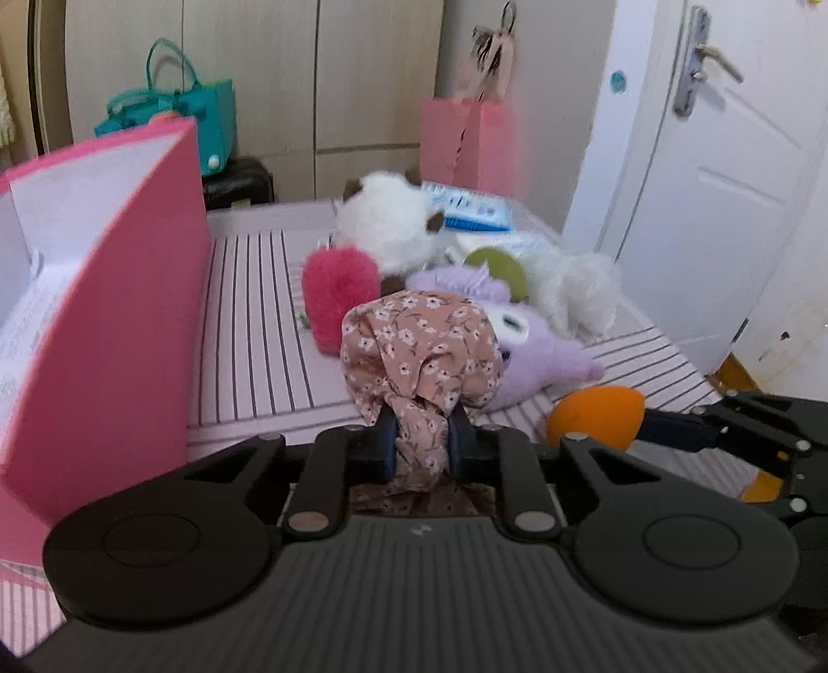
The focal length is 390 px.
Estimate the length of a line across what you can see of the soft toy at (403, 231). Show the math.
Actual size ~ 7.6 cm
Edge pixels: (346, 188), (434, 255)
Size in the image = sqrt((434 - 346)**2 + (255 - 188)**2) = 111 px
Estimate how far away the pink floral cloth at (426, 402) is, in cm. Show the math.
Actual size ~ 5.2 cm
Edge pixels: (355, 402), (487, 402)
Size in the image = 487 - 355 = 132 px
Distance = focal length * actual size / size in the image = 390 * 5.2 / 132 = 15.4 cm
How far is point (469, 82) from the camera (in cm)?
73.7
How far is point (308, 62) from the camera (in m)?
0.79
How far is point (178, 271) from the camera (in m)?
0.18
